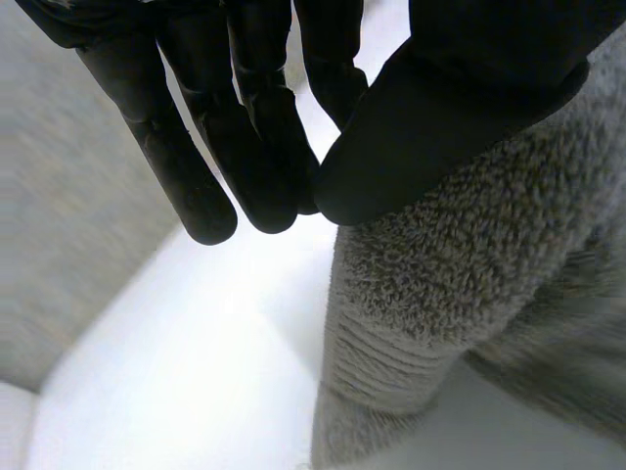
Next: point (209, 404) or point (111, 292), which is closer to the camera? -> point (209, 404)
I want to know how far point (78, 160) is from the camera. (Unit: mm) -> 542 mm
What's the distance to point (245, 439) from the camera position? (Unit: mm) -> 250 mm
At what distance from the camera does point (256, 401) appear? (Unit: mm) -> 267 mm
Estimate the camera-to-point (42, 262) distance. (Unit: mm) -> 551 mm
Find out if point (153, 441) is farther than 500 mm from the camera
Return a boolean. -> false
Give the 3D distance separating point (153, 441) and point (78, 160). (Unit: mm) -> 412 mm
